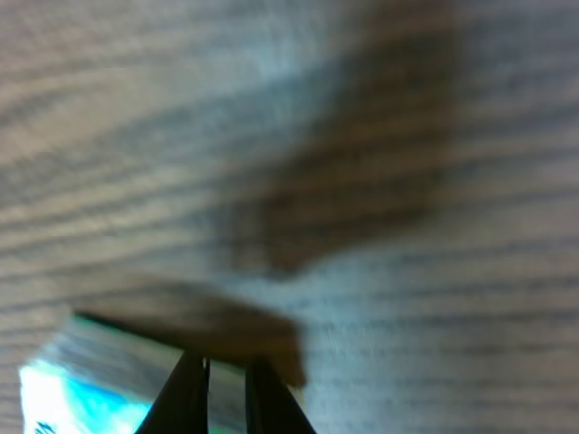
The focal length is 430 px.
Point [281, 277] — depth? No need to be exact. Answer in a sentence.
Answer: I'd say 11 centimetres.
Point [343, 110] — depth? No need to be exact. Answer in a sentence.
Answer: I'd say 9 centimetres.
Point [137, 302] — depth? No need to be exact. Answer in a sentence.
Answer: I'd say 12 centimetres.
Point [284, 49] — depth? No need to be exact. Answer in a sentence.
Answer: I'd say 9 centimetres.
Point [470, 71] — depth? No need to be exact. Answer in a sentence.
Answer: I'd say 9 centimetres.
